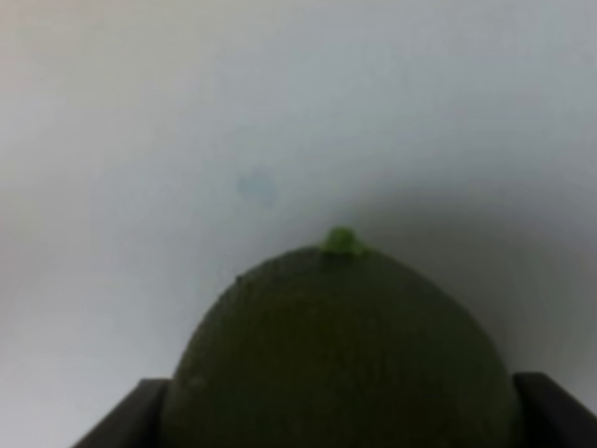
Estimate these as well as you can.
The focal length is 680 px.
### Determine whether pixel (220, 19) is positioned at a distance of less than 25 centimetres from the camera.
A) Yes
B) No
A)

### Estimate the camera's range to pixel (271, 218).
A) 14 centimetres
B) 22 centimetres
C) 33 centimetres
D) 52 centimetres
A)

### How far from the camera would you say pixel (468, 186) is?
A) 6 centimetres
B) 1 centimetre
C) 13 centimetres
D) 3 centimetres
C)

